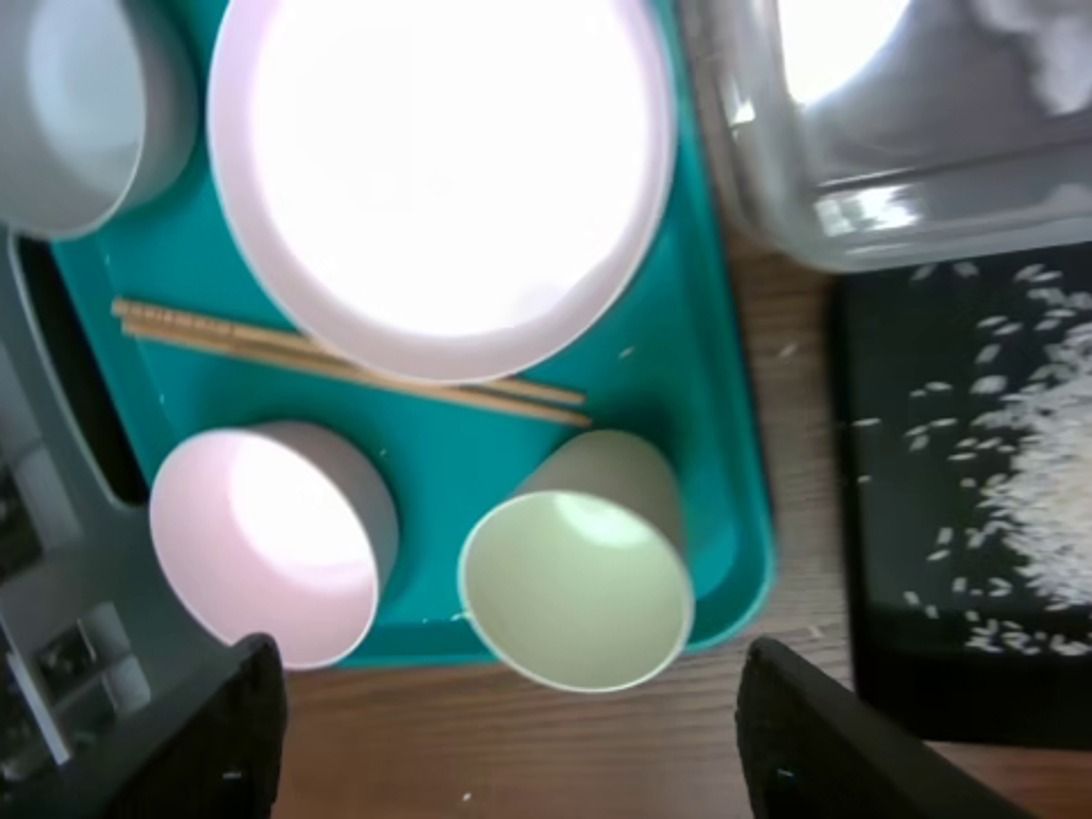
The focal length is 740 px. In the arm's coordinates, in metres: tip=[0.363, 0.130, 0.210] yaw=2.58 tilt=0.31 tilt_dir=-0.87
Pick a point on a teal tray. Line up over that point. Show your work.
Teal tray: pixel (658, 371)
Spot straight below the gripper: (670, 323)
Error right in the image ≈ -0.003 m
Error up in the image ≈ -0.020 m
Image right, in the arm's axes = (cos(yaw), sin(yaw)) = (cos(2.58), sin(2.58)) = (-0.846, 0.533)
Image up, in the arm's axes = (-sin(yaw), cos(yaw)) = (-0.533, -0.846)
Move = error right × image right + error up × image up = -0.003 × (-0.846, 0.533) + (-0.020) × (-0.533, -0.846) = (0.013, 0.015) m
New position = tip + move = (0.363, 0.130) + (0.013, 0.015) = (0.376, 0.145) m
Length of the move = √(0.013² + 0.015²) = 0.01985 m
Lined up before moving (within 0.02 m)? 0.01985 < 0.02, so yes
